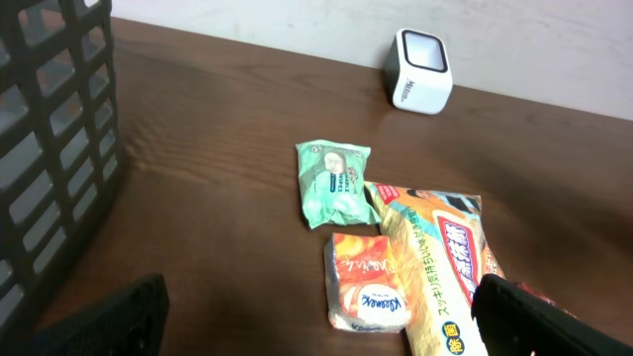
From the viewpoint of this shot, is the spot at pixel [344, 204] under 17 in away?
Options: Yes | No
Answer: Yes
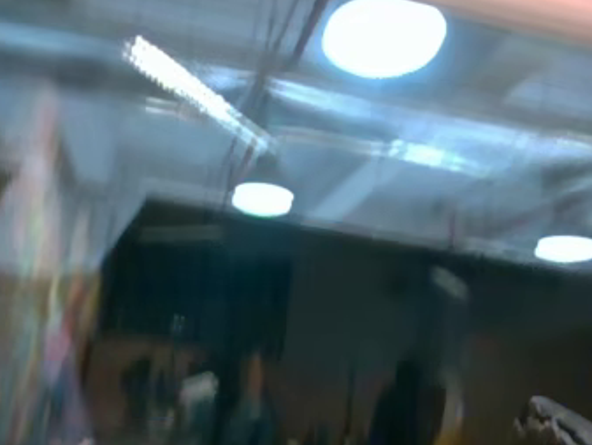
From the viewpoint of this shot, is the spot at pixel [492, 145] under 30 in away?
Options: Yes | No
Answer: No
